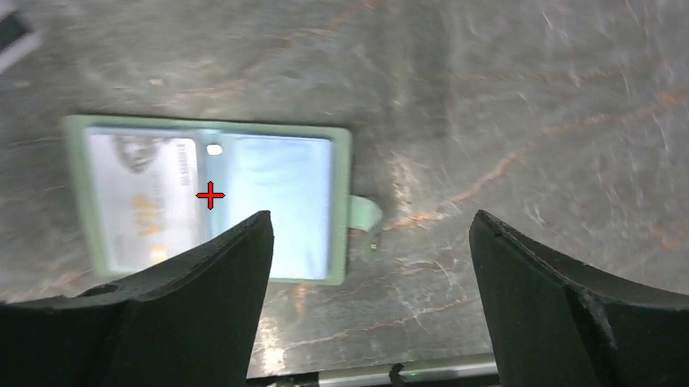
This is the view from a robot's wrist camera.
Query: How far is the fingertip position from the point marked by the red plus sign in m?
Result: About 0.123m.
